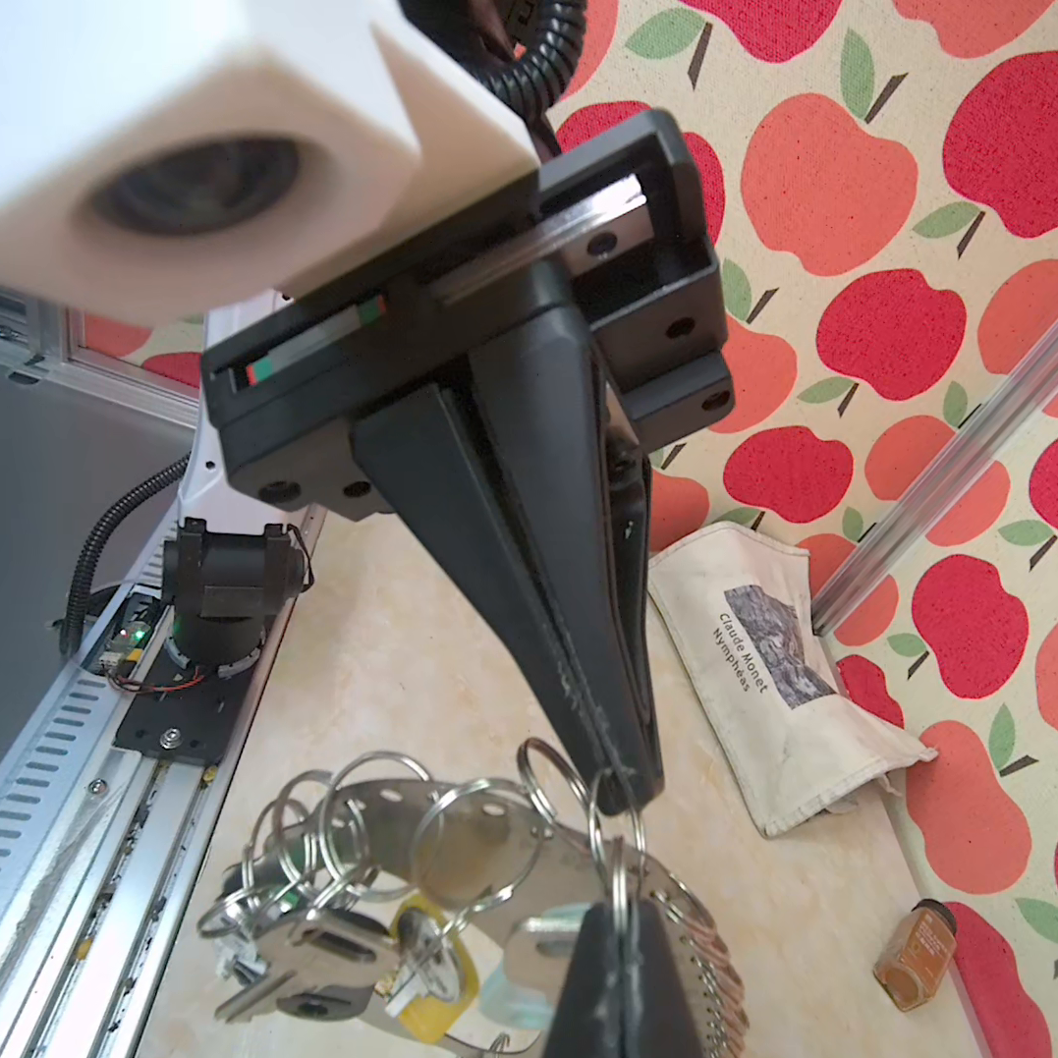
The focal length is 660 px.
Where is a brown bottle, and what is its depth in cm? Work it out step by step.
Location: (913, 964)
Endpoints: (892, 1001), (946, 908)
Span in pixels = sqrt((946 - 892)^2 + (1001 - 908)^2) = 108 px
Actual span: about 10.6 cm
Depth = focal length * actual span / span in pixels = 660 * 10.6 / 108 = 64.8 cm
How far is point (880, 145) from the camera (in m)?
0.648
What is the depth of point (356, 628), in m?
0.635
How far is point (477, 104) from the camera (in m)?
0.095
